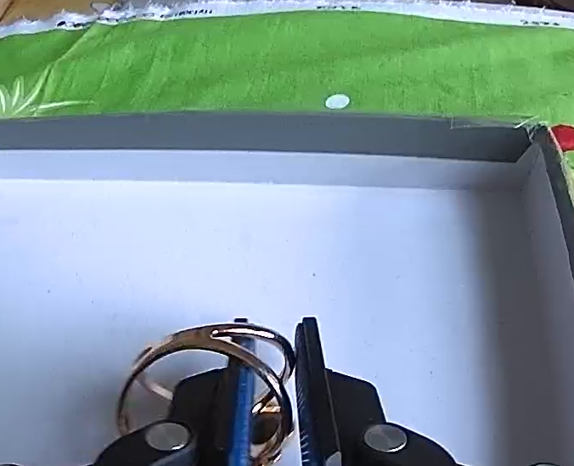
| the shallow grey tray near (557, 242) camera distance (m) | 0.136 |
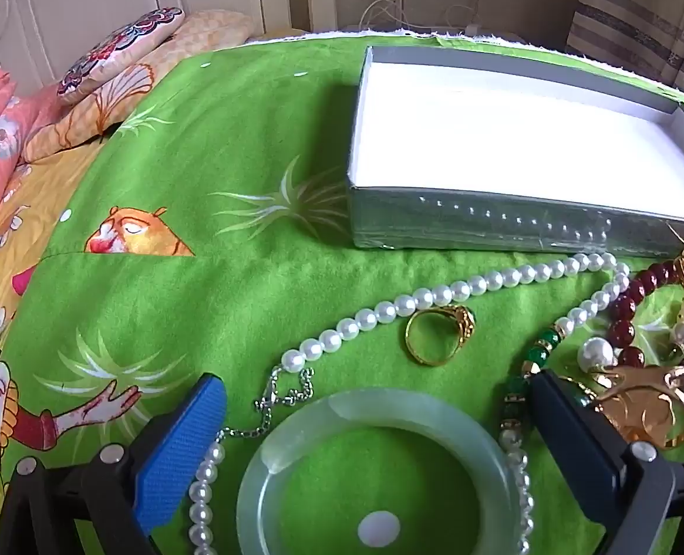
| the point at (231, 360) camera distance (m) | 0.123 |
